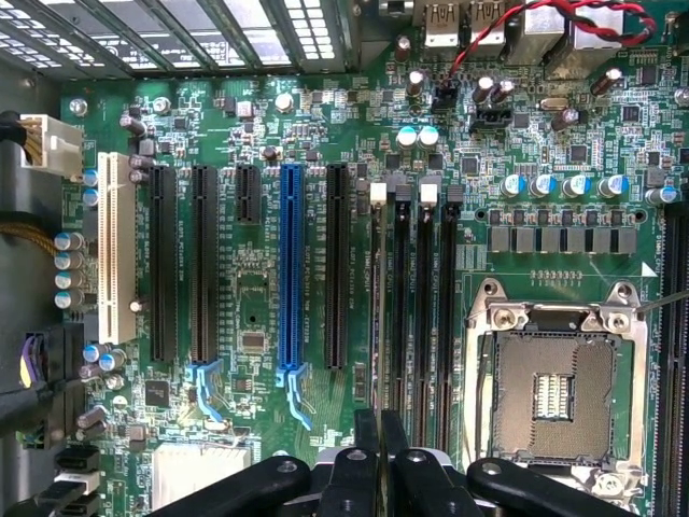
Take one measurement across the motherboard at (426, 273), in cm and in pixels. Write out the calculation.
Actual size ≈ 27.0 cm
Opposite edges: (74, 275), (674, 273)
Size in the image = √((674 − 74)² + (275 − 273)²) = 600 px
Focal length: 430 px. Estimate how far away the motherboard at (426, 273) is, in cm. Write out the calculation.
Depth = focal length × actual size ÷ size in the image = 430 × 27.0 ÷ 600 = 19.4 cm
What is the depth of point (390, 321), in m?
0.191
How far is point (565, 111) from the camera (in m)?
0.173
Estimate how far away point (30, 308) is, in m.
0.194
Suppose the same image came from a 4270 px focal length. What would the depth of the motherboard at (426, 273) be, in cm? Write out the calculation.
Depth = focal length × actual size ÷ size in the image = 4270 × 27.0 ÷ 600 = 192.2 cm
